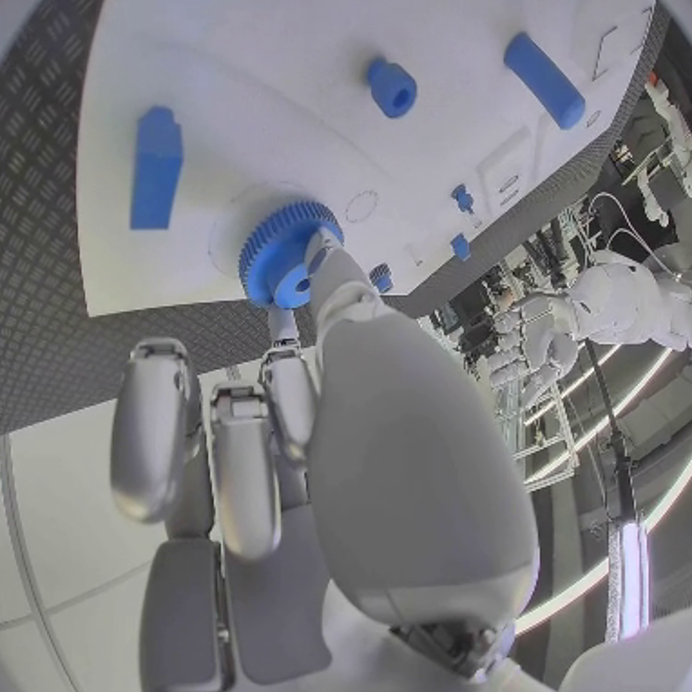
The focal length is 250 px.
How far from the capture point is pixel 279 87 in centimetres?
6.7

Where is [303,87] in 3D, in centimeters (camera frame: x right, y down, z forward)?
(-1.6, -7.6, 7.0)

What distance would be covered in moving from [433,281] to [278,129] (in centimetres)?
38.5

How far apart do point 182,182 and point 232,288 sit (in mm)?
83

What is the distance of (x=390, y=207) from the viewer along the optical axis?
0.17m

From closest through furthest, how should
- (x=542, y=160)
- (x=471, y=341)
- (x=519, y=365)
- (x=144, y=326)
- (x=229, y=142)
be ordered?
(x=229, y=142)
(x=144, y=326)
(x=542, y=160)
(x=519, y=365)
(x=471, y=341)

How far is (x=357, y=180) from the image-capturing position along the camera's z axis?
12.8cm

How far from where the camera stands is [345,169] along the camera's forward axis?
117 millimetres

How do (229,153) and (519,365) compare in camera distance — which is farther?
(519,365)

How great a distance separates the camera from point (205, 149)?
73 millimetres

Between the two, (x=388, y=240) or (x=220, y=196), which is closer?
(x=220, y=196)

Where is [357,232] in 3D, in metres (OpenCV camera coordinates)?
(0.009, -0.067, 0.174)

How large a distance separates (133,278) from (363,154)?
132 mm

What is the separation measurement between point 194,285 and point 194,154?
0.07 meters

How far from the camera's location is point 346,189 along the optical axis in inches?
5.11

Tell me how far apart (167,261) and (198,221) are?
27 millimetres

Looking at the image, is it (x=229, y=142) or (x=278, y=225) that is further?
(x=278, y=225)

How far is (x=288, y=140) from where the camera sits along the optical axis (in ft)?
0.29

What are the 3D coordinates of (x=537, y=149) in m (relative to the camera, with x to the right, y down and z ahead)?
(0.178, -0.150, 0.160)

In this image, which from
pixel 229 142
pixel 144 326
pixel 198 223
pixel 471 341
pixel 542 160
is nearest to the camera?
pixel 229 142

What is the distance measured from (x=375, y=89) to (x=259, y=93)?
0.04 meters

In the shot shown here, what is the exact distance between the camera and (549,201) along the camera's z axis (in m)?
0.33

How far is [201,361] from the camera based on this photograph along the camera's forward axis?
21.9 centimetres
